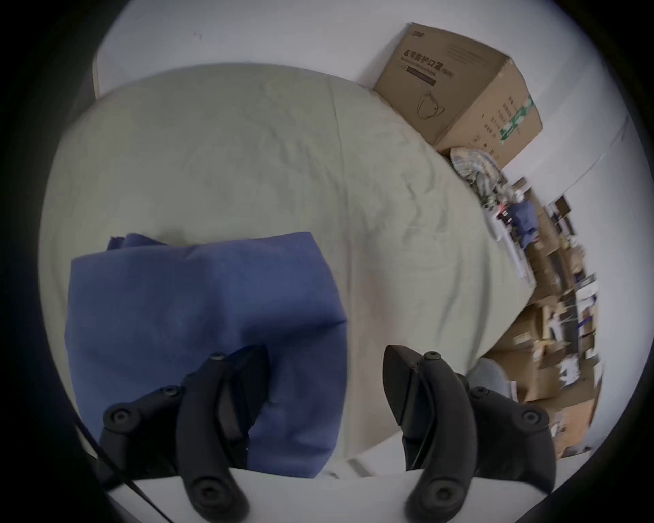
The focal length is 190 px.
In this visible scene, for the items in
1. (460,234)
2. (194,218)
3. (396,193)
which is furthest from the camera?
(460,234)

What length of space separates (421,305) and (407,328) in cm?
3.8

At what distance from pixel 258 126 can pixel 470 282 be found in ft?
1.452

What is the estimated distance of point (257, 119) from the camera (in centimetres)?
25.5

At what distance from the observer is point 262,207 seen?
18.7cm

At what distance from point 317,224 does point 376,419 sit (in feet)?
0.682

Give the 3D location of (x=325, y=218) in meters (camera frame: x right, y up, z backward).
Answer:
(-0.003, 0.048, -0.210)

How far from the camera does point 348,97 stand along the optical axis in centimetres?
47.1

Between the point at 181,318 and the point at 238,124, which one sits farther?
the point at 238,124

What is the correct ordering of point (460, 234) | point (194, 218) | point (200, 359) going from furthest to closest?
1. point (460, 234)
2. point (194, 218)
3. point (200, 359)

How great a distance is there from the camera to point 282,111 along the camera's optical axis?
0.291m

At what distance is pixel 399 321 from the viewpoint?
7.60 inches

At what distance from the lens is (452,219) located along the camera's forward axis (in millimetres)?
338

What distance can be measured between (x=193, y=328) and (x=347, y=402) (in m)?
0.138

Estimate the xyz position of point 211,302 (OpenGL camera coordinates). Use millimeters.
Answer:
(-81, -28, -118)

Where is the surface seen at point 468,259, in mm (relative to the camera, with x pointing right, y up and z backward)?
(269, 5, -305)

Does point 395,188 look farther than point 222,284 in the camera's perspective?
Yes

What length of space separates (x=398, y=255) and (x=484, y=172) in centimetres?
64.3

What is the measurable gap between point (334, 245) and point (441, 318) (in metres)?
0.171

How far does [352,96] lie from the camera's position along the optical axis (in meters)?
0.492

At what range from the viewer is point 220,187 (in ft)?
0.585

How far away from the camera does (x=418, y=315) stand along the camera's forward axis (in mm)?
206

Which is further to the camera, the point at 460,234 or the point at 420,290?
the point at 460,234
